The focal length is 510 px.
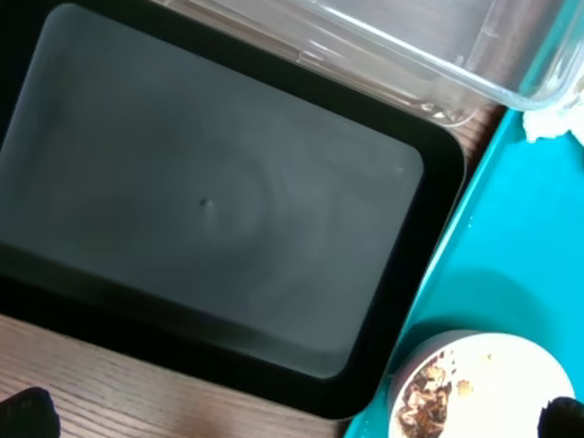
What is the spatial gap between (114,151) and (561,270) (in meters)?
0.305

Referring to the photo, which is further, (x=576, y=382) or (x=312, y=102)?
(x=576, y=382)

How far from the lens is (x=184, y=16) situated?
28.6 cm

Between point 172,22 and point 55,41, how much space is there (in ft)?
0.228

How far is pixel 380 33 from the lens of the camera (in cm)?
22.4

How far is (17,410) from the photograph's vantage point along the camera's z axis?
0.082 meters

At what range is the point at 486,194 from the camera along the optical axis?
33.5 cm

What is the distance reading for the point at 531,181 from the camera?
33.9 centimetres

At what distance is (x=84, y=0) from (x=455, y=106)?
23.2 centimetres

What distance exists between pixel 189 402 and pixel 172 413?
1.3 centimetres

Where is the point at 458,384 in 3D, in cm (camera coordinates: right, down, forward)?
(10.9, 10.8, 32.5)

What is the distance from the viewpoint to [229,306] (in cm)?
32.1

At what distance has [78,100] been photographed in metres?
0.302

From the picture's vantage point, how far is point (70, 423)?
316 millimetres

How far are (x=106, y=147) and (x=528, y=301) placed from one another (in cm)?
29.4

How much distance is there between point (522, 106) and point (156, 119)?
202mm

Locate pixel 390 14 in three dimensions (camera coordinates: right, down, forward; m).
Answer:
(0.061, -0.128, 0.320)

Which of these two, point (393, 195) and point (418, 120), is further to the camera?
point (393, 195)

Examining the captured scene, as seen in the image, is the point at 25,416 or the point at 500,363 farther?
the point at 500,363

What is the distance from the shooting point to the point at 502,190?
33.6 centimetres

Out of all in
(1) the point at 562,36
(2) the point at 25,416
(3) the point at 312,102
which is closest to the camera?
(2) the point at 25,416

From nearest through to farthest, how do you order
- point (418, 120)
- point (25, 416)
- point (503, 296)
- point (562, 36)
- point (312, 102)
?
point (25, 416)
point (562, 36)
point (418, 120)
point (312, 102)
point (503, 296)

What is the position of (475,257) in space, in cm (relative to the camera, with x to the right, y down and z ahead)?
(12.4, 2.6, 33.7)
